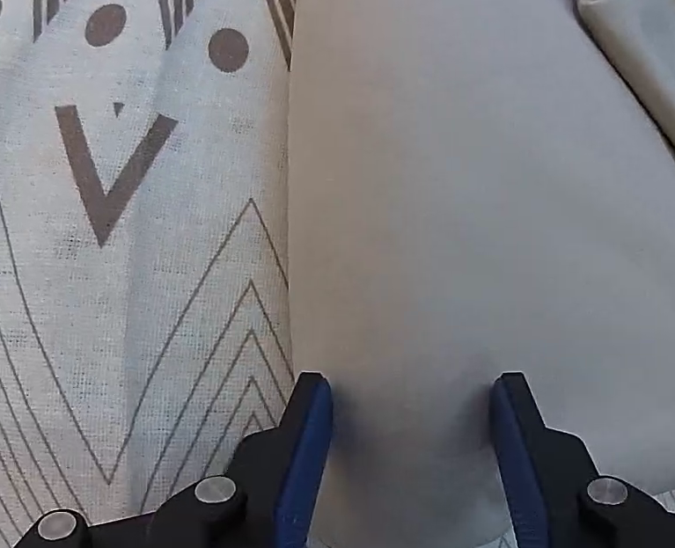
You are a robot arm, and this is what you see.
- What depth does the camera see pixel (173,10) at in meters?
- 0.159 meters
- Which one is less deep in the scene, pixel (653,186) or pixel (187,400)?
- Pixel (187,400)
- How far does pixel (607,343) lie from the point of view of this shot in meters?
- 0.146 meters
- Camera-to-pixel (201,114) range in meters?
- 0.157 meters
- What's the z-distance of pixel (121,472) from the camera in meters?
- 0.128 meters
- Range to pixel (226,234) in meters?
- 0.153 meters
